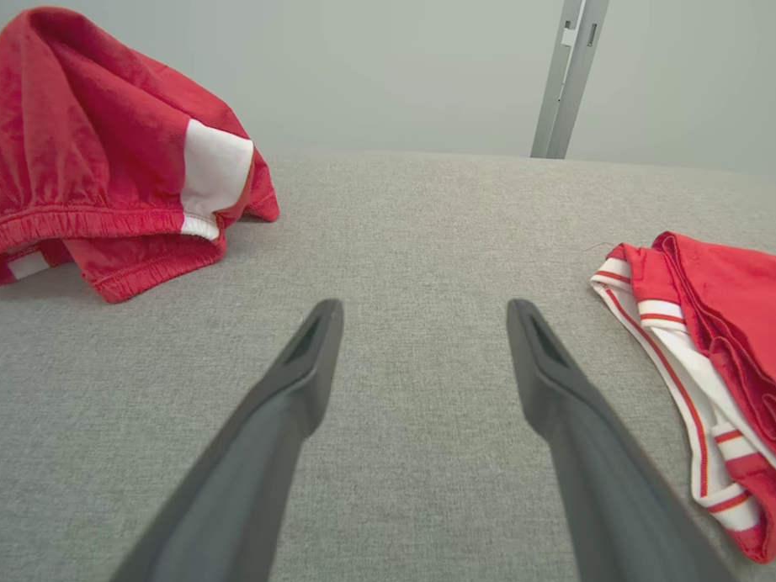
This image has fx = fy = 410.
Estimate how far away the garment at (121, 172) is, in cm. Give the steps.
True size: about 14.3 cm
Edges: (103, 296), (139, 53)
Size in pixels = sqrt((139 - 103)^2 + (296 - 53)^2) = 246 px
Distance from the camera = focal length * true size / size in pixels = 410 * 14.3 / 246 = 23.8 cm
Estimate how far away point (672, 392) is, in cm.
22.3
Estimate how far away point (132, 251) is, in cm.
24.9
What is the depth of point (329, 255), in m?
0.295
